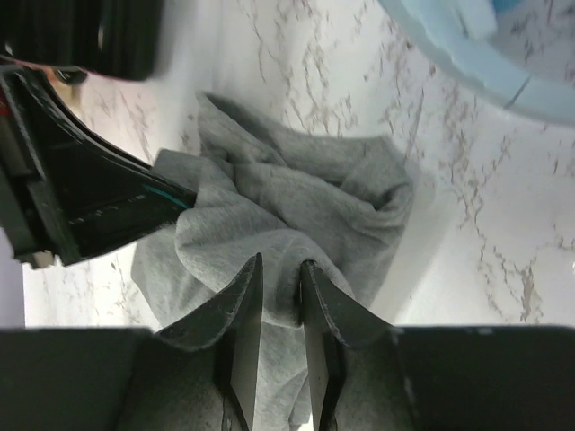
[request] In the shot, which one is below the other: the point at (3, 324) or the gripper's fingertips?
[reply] the point at (3, 324)
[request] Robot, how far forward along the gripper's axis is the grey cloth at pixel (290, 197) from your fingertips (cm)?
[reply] 7.3 centimetres
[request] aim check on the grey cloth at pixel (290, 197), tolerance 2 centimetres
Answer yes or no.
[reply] no
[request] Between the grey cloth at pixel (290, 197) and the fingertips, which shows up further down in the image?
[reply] the fingertips
